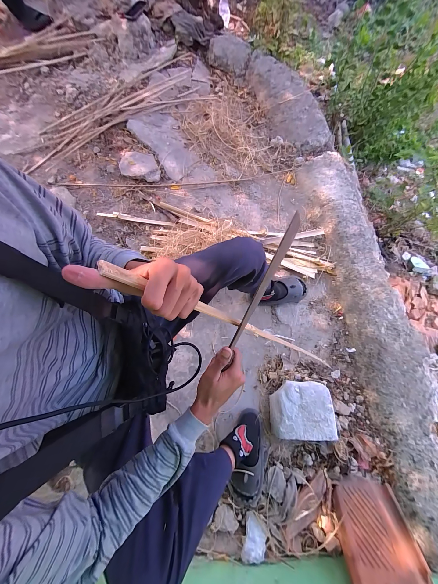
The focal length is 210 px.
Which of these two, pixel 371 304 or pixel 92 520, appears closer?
pixel 92 520

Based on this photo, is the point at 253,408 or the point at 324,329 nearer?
the point at 253,408

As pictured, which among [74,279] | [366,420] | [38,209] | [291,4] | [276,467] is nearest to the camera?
[74,279]

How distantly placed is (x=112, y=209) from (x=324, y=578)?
5.459 ft

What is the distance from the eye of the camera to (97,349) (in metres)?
0.458

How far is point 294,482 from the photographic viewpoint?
0.785 meters

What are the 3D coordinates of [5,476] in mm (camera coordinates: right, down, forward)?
(-211, 183, 208)

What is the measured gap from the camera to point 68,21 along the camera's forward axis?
1673 millimetres

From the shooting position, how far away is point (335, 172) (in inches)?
47.47

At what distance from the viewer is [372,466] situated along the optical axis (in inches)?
33.25

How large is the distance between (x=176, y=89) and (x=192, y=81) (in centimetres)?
19.0

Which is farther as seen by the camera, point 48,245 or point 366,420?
point 366,420

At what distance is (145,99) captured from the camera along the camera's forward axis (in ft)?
4.290

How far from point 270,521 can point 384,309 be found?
3.159 feet

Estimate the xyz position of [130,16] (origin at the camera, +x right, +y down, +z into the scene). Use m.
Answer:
(-0.576, -1.794, 1.365)

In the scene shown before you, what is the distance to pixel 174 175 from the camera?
4.006 feet

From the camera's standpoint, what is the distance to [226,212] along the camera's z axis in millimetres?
1192

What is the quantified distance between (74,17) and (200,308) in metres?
2.831

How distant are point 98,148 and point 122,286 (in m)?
1.457

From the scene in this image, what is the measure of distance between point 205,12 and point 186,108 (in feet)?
2.937

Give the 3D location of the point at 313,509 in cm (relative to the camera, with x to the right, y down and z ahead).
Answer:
(34.8, 80.0, 77.1)

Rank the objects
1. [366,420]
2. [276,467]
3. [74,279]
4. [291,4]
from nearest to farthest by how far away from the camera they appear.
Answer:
[74,279], [276,467], [366,420], [291,4]

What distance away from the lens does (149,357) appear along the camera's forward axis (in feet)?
1.412
